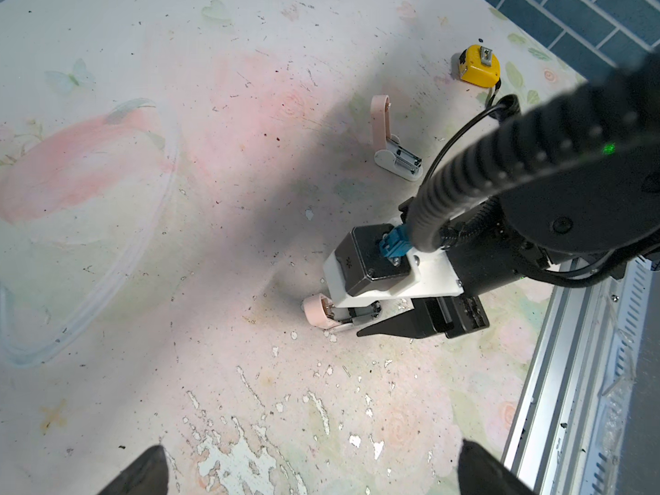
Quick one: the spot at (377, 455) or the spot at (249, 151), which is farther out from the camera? spot at (249, 151)
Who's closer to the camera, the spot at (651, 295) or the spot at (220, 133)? spot at (220, 133)
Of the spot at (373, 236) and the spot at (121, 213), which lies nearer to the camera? spot at (373, 236)
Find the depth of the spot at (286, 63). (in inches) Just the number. 16.8
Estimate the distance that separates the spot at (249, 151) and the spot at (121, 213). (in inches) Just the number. 5.8
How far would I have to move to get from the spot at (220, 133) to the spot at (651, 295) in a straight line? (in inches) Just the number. 23.8
